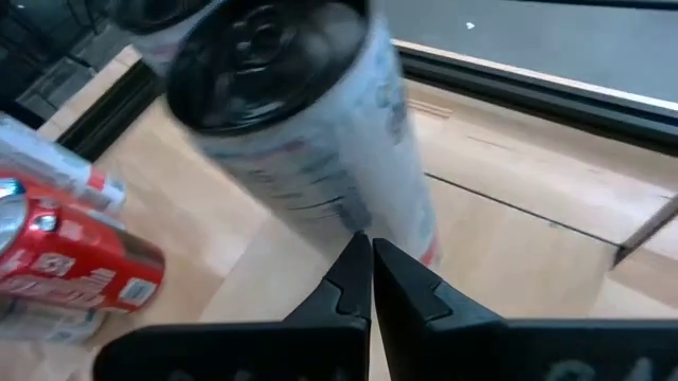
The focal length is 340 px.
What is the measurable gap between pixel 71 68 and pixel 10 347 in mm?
3101

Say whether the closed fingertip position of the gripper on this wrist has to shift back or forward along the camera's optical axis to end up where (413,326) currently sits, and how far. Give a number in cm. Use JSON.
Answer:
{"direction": "back", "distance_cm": 4.5}

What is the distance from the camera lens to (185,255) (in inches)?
12.56

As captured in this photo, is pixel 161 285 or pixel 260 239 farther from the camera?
pixel 161 285

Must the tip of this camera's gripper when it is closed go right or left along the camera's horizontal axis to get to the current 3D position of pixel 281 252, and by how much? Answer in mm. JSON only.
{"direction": "left", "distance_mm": 55}

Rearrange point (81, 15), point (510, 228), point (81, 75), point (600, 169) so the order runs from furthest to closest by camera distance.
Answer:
1. point (81, 15)
2. point (81, 75)
3. point (600, 169)
4. point (510, 228)

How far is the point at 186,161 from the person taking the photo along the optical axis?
1.255ft

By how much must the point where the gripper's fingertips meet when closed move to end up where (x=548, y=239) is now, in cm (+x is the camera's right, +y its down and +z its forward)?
(10.0, 0.8, 7.8)

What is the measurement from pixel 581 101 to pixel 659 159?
0.208 feet

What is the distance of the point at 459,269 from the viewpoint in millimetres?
195

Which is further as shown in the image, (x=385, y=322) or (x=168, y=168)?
(x=168, y=168)

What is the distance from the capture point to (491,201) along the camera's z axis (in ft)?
0.683

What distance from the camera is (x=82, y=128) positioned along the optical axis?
17.98 inches

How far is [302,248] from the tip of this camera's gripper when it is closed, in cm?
13.2

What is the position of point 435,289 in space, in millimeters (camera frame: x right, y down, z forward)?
(18, 20, 70)

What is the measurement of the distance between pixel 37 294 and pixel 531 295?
316mm

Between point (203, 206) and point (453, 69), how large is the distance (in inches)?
10.66

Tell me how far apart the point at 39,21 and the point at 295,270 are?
3.582m

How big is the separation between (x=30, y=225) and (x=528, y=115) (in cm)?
36.4

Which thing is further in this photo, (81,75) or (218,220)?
(81,75)

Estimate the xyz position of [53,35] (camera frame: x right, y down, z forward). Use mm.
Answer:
(-2313, -1227, 2691)

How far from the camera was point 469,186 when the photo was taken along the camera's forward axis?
0.863 ft

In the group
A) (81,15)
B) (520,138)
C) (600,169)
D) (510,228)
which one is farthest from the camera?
(81,15)

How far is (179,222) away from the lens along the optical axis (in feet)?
1.120

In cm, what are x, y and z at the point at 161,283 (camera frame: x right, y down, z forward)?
(-16.8, 8.5, 31.2)

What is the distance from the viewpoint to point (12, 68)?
2572 mm

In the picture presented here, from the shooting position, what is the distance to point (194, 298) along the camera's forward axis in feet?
0.961
